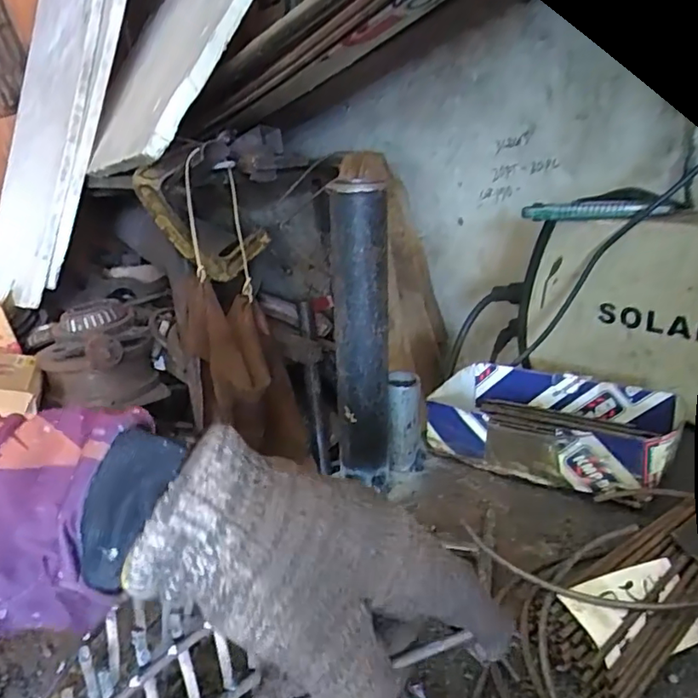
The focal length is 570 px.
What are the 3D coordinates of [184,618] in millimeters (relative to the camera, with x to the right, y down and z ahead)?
(-82, 133, 282)

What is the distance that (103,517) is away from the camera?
20.4 centimetres

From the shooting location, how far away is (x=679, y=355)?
0.64 m

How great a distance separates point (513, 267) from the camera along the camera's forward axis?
3.649 ft

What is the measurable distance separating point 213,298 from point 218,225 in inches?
23.65

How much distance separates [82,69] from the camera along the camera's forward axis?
1492 mm

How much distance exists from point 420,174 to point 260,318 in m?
0.48

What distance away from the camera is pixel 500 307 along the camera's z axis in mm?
1112

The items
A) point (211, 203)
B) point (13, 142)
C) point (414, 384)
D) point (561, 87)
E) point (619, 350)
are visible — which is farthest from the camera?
point (13, 142)

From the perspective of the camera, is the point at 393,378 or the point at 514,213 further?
the point at 514,213

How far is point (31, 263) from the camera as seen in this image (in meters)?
1.77

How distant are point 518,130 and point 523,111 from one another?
35 mm

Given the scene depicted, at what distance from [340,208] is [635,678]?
38.7cm

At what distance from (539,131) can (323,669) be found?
97.7cm

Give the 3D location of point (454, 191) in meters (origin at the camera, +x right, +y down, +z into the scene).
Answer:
(0.213, -0.320, 1.154)

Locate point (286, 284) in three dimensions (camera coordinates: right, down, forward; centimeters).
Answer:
(-17.6, -18.0, 159.8)

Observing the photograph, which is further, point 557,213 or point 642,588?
point 557,213

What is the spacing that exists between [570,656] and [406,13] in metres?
0.82

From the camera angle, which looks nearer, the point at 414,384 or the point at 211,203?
the point at 414,384

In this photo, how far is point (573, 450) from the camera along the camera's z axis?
0.53 metres

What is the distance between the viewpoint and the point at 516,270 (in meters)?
1.10

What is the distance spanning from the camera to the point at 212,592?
0.666 ft

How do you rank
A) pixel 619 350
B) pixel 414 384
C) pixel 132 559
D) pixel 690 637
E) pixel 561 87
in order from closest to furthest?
1. pixel 132 559
2. pixel 690 637
3. pixel 414 384
4. pixel 619 350
5. pixel 561 87
